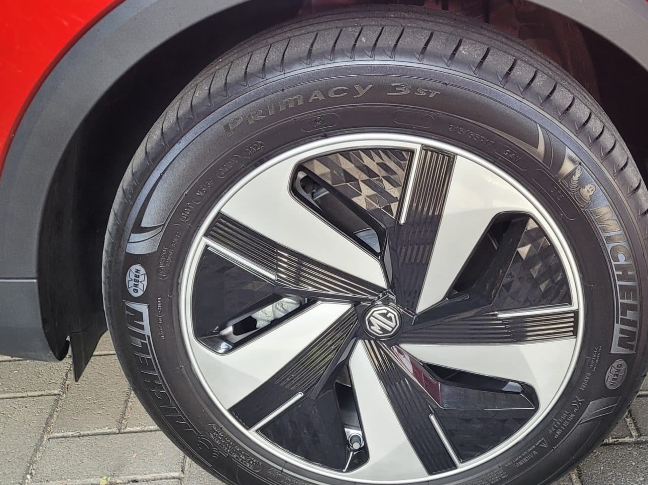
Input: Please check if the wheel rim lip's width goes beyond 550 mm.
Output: No.
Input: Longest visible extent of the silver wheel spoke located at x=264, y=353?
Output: Approximately 191 mm.
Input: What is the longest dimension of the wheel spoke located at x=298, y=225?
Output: Approximately 193 mm.
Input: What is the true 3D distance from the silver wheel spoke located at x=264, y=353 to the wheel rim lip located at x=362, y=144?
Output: Approximately 282 mm.
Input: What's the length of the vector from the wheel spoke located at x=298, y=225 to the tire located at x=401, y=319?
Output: Approximately 164 mm.
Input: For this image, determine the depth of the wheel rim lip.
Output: Approximately 969 mm.
